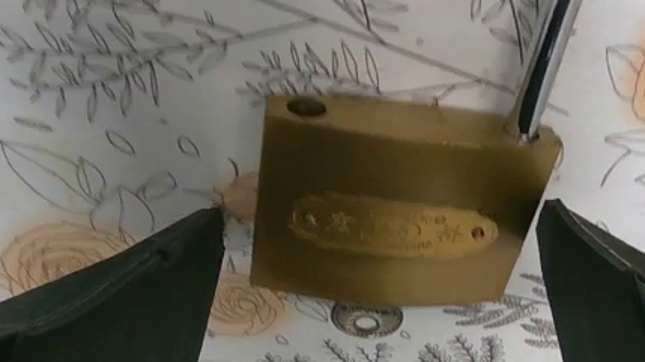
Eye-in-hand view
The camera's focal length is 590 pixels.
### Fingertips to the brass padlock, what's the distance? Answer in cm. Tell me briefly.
Right now, the brass padlock is 1.5 cm from the gripper tips.

